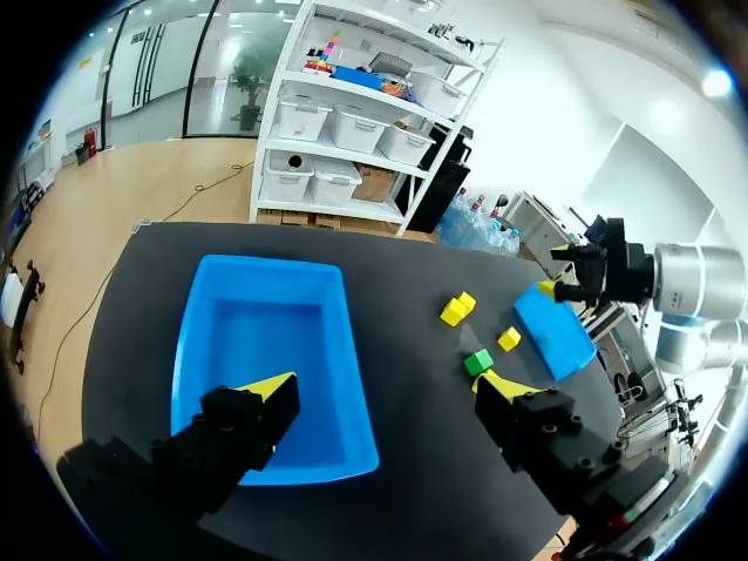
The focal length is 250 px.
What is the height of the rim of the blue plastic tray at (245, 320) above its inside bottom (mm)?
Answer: 69 mm
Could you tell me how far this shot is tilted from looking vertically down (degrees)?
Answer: 48 deg
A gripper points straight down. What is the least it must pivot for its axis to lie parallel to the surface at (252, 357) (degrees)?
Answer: 89 deg
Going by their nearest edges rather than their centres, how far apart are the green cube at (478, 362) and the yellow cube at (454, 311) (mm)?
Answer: 64 mm
